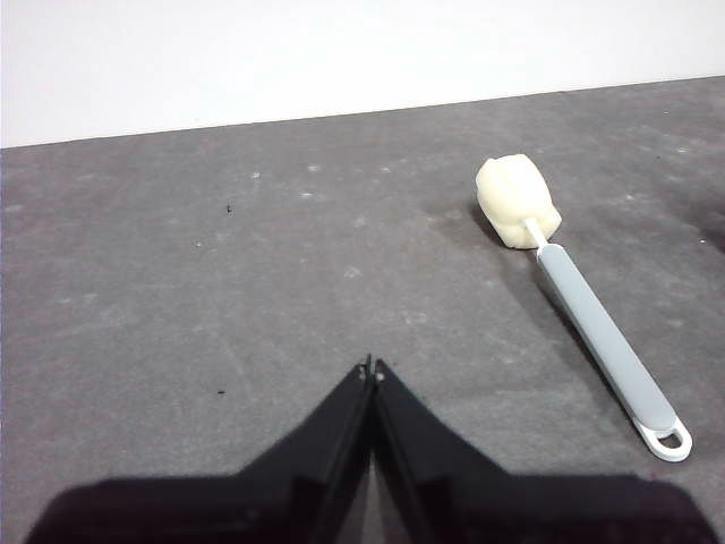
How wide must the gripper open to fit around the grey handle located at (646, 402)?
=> 0.019 metres.
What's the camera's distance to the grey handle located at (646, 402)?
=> 0.258 metres.
